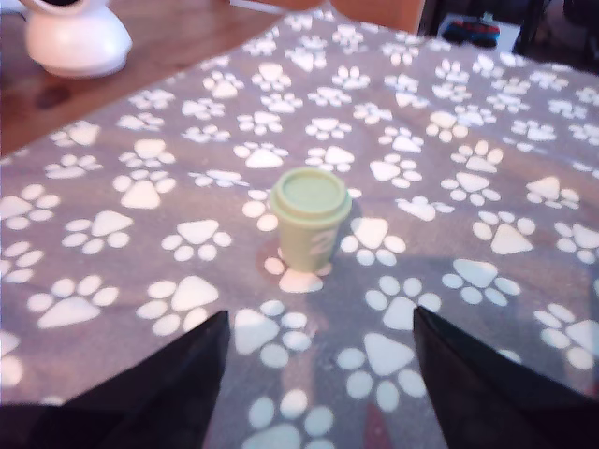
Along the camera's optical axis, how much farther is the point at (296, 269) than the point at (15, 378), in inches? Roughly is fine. 2 inches
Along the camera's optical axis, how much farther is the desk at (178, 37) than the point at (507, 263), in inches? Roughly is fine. 9 inches
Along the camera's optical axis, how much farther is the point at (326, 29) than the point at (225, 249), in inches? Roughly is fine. 10 inches
